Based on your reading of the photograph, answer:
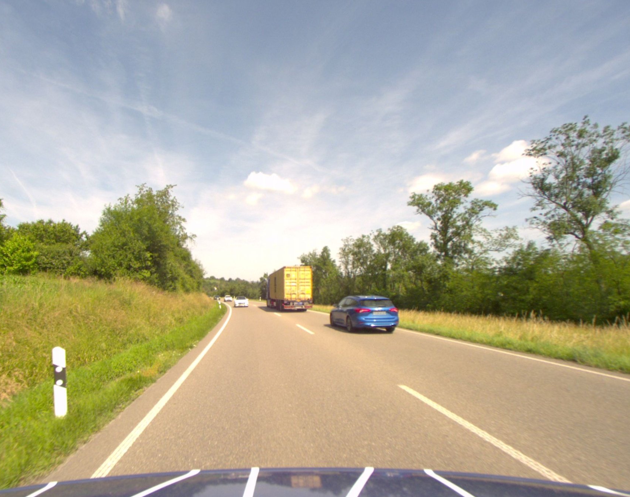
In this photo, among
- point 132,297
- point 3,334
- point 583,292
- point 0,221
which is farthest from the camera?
point 583,292

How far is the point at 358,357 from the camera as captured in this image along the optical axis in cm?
867

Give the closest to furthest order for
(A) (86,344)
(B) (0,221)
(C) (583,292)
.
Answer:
1. (A) (86,344)
2. (B) (0,221)
3. (C) (583,292)

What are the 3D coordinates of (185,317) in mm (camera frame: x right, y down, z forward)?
(-7591, 3952, 18225)

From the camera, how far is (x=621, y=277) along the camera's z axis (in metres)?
33.1

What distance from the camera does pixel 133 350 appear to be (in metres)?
8.74

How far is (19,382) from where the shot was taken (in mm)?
4958

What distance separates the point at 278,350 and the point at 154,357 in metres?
3.69

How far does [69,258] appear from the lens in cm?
2190

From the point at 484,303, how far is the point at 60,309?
49.4 metres

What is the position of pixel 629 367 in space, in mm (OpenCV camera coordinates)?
(5930, 2378, 7423)

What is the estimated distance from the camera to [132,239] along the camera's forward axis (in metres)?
22.6

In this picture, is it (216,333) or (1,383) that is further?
(216,333)

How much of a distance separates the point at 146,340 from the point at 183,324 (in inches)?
285

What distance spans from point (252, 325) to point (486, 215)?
45.4 metres

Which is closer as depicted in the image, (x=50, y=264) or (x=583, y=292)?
(x=50, y=264)

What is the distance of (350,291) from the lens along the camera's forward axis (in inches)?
3067

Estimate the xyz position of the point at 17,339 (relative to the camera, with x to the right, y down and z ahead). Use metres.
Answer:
(-5.71, 1.68, 5.42)

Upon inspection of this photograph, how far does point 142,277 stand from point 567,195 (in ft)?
127

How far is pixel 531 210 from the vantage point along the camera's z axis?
120 feet

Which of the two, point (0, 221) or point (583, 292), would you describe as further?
point (583, 292)

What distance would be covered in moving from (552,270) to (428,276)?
20.1m

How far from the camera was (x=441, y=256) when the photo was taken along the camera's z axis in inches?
2202
